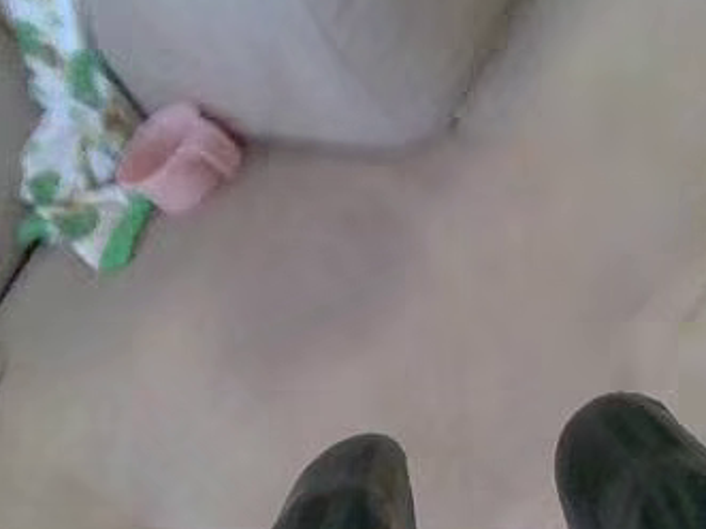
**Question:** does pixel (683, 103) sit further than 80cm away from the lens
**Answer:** no

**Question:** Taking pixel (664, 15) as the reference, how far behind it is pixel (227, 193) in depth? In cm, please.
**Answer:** 17.2

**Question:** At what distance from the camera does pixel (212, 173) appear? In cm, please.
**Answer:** 59.9

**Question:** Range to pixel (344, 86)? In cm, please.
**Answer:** 47.0

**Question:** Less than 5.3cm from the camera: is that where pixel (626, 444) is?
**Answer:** no

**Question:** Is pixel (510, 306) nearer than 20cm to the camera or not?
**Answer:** no

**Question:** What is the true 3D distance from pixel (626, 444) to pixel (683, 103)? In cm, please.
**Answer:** 34.1

